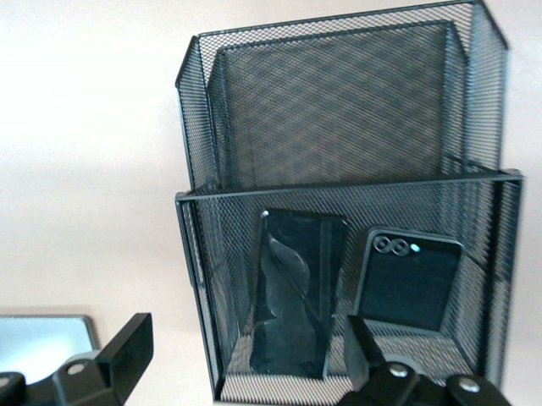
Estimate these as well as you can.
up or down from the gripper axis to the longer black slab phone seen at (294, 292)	Down
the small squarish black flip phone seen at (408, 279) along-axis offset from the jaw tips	9.1 centimeters
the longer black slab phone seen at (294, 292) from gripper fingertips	12.1 centimeters
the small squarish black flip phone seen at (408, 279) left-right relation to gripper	Right
